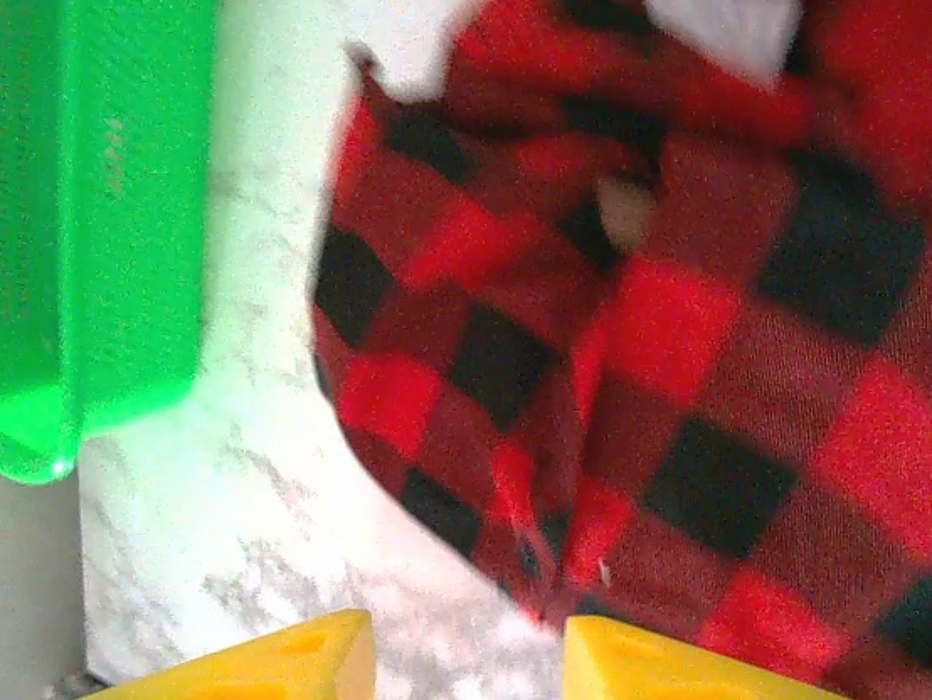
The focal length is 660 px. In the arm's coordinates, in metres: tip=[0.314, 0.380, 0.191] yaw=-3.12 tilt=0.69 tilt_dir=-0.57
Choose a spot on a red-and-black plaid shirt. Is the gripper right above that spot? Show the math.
Red-and-black plaid shirt: pixel (722, 436)
Going straight down, the gripper lands at: (728, 479)
Offset right in the image ≈ -0.003 m
Offset up in the image ≈ 0.013 m
Image right, in the arm's axes = (cos(yaw), sin(yaw)) = (cos(-3.12), sin(-3.12)) = (-1.000, -0.022)
Image up, in the arm's axes = (-sin(yaw), cos(yaw)) = (0.022, -1.000)
Move = offset right · image right + offset up · image up = -0.003 · (-1.000, -0.022) + 0.013 · (0.022, -1.000) = (0.003, -0.013) m
Target = tip + move = (0.314, 0.380) + (0.003, -0.013) = (0.317, 0.367) m
Length of the move = √(0.003² + (-0.013)²) = 0.013 m
Lined up (within 0.02 m)? 0.013 < 0.02, so yes
